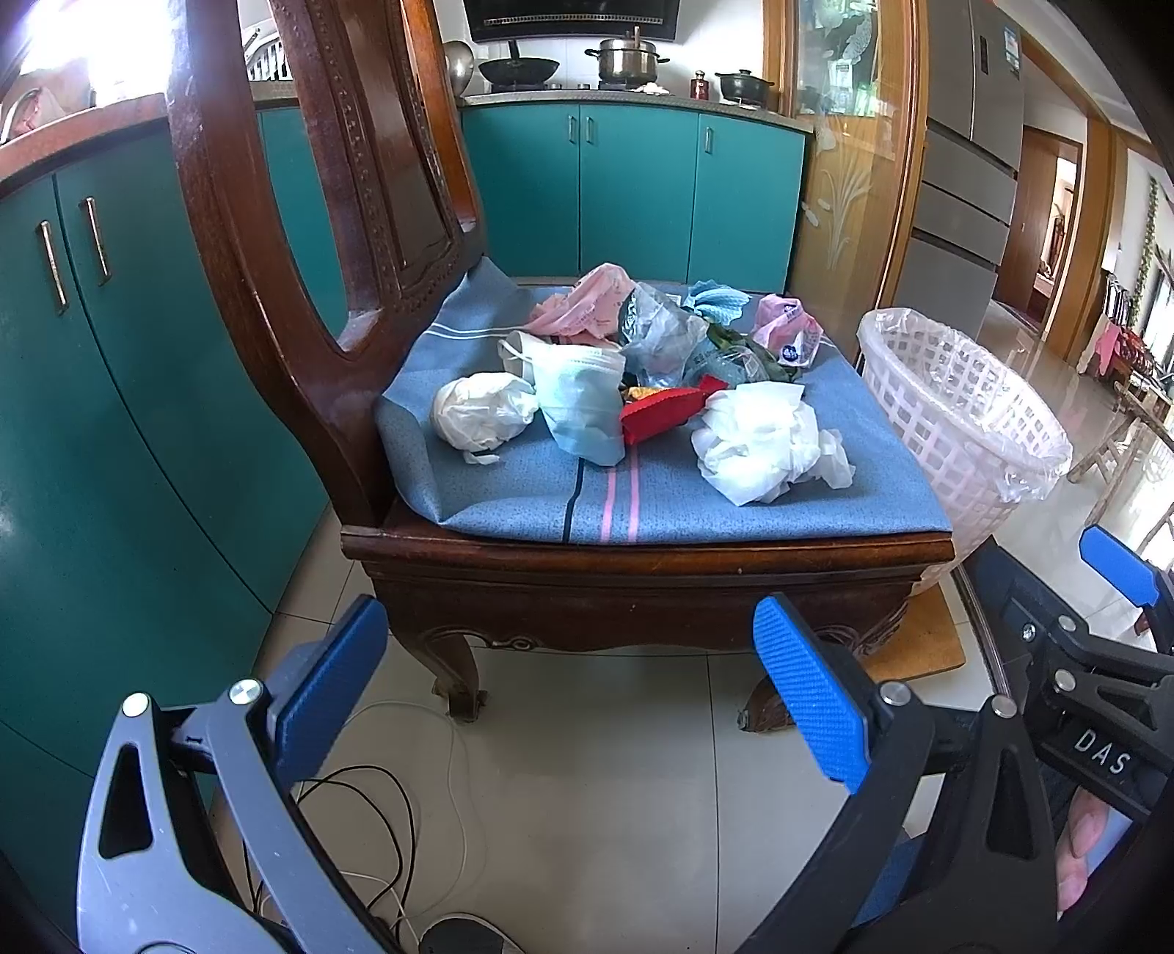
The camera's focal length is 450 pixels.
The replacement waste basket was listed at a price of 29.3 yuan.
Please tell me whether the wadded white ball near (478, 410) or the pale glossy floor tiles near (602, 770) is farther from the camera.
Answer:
pale glossy floor tiles
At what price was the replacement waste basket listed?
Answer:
The replacement waste basket was listed at 29.3 yuan.
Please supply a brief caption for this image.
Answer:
Crumpled litter awaiting disposal in a kitchen
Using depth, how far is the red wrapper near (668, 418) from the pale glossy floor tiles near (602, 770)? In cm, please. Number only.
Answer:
47.0
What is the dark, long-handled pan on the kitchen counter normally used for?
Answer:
Frying or cooking food
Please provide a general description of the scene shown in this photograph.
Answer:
A dark wooden chair with a blue cloth on its seat stands in a kitchen and holds an assortment of crumpled litter. Teal cabinets, cookware and a tall grey refrigerator are visible behind it, and a lined, white lattice basket stands to its right. Grippers with blue pads extend into the foreground.
